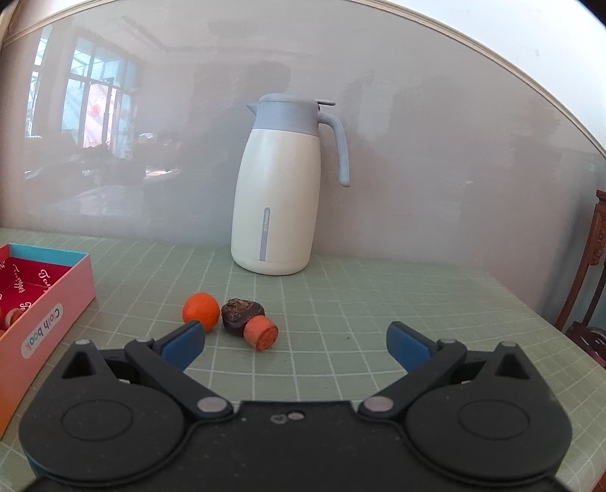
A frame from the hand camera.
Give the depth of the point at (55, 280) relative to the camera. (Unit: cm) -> approximately 26.6 cm
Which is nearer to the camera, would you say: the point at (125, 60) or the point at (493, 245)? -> the point at (125, 60)
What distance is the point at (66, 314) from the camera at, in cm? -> approximately 21.4 cm
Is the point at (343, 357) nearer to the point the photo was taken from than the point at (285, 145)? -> yes
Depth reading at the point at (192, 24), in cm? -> approximately 36.9 cm
